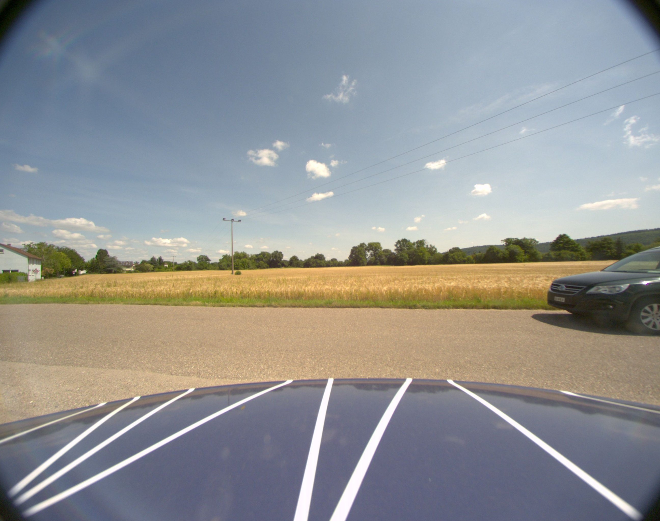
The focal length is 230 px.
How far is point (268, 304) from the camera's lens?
350 inches

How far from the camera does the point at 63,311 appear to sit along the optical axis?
8.86 meters

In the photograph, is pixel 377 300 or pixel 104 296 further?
pixel 104 296

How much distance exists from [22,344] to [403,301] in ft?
34.1

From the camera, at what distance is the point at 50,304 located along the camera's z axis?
11.1m

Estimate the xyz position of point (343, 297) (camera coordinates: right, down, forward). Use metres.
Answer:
(0.47, 1.36, 9.23)

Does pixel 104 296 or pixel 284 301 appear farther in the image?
pixel 104 296

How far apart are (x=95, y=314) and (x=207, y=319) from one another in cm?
469

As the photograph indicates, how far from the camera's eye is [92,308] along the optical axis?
9543mm

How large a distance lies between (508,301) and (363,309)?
17.2 feet

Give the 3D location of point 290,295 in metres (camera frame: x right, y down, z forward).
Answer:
(-1.73, 1.40, 9.90)

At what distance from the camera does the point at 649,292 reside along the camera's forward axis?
4.28 m

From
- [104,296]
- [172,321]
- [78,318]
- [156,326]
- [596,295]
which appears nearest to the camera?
[596,295]

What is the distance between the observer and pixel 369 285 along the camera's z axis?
11.4 meters

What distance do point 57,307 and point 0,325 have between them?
3624 millimetres

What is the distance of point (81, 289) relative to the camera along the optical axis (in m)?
14.3

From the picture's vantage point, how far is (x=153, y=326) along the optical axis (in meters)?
6.35

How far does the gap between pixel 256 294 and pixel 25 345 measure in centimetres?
615

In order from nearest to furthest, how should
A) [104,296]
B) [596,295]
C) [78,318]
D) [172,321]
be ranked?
[596,295] → [172,321] → [78,318] → [104,296]

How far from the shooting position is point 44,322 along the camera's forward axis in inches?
276

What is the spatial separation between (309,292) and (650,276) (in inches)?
373

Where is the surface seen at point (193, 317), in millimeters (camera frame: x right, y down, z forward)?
(-4374, 1724, 7336)

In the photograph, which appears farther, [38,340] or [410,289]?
[410,289]
